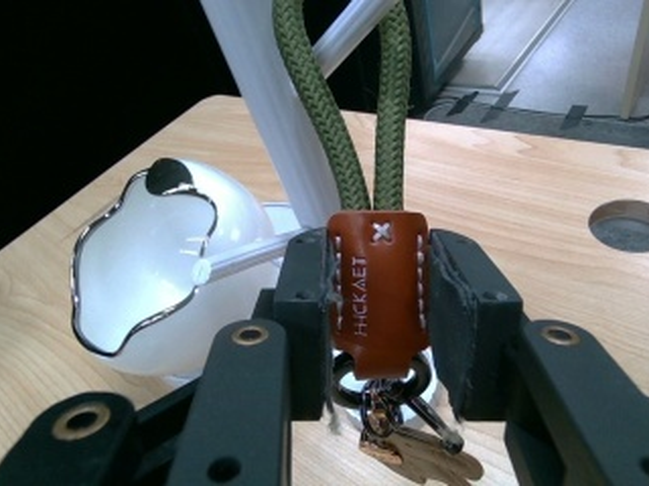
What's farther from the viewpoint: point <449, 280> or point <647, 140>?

point <647, 140>

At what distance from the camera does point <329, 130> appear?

97 millimeters

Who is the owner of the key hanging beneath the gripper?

The owner of the key cannot be determined from the photograph.

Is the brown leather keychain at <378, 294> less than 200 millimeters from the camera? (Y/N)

Y

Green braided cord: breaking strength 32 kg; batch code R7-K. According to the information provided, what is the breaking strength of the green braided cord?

It is 32 kg.

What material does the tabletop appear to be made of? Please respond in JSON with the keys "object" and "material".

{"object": "tabletop", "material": "wood or wood-effect laminate"}

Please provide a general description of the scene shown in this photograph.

A dark two-fingered gripper holds the brown leather part of a key holder, which has a green braided cord loop above it and metal rings and a key below. Behind it, a glossy white rounded object with a wavy, dark-rimmed opening and a white post stand on a light wooden table. The background is very dark on the left, while a floor with strips of dark tape is visible at the upper right.

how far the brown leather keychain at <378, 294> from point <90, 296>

256 millimeters

